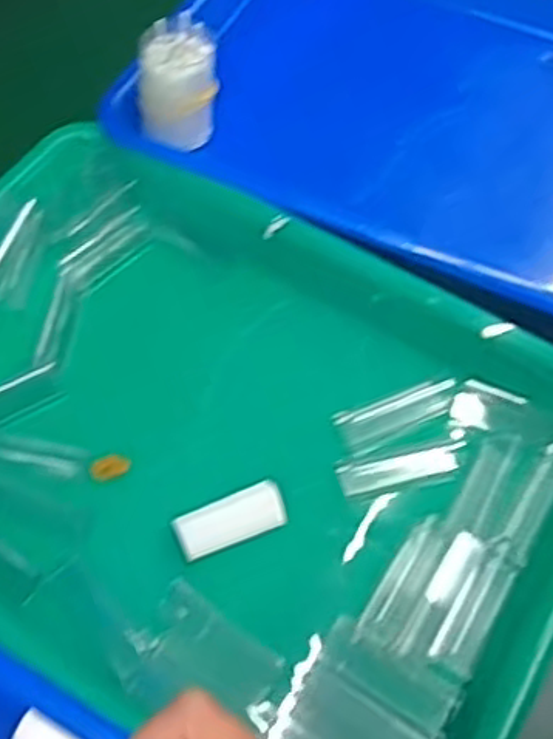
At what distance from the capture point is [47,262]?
0.443m

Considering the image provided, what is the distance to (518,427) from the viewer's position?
0.421 metres

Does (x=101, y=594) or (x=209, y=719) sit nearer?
(x=209, y=719)

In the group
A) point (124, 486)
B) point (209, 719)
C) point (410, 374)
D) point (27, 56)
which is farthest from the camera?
point (27, 56)

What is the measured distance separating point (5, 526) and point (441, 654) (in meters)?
0.188

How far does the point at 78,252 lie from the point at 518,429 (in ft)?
0.759

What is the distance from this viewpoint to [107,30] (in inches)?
40.03

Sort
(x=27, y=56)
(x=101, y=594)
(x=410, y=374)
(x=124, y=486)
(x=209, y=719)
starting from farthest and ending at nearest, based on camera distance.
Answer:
(x=27, y=56)
(x=410, y=374)
(x=124, y=486)
(x=101, y=594)
(x=209, y=719)

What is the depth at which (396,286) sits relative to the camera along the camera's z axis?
0.447 metres

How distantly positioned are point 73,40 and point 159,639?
0.853 meters

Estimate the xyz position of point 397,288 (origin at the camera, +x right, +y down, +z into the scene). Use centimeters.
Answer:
(5.9, -4.0, 44.6)

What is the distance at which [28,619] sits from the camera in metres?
0.341

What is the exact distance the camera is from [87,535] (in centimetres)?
37.8

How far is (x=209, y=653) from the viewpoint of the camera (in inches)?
13.96

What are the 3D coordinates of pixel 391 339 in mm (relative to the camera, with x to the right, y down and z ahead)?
(55, -15, 444)

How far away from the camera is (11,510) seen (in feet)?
1.230

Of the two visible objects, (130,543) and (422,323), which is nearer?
(130,543)

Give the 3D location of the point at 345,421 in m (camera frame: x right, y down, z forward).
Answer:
(0.032, 0.025, 0.428)

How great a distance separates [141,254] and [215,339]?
0.062 metres

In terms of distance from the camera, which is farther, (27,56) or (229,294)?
(27,56)

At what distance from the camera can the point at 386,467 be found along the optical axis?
41.8cm

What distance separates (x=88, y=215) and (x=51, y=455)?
0.133 metres

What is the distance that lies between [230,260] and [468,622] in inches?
8.09
